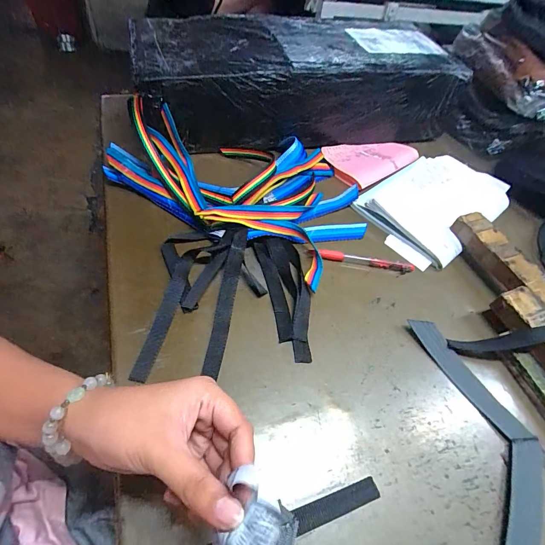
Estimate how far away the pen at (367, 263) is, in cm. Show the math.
Edges: (307, 251), (414, 270)
True size across the line of sight ≈ 13.5 cm
Size in the image = √((414 - 307)² + (270 - 251)²) = 109 px
Focal length ≈ 340 px
Depth = focal length · true size / size in the image = 340 · 13.5 / 109 = 42.1 cm
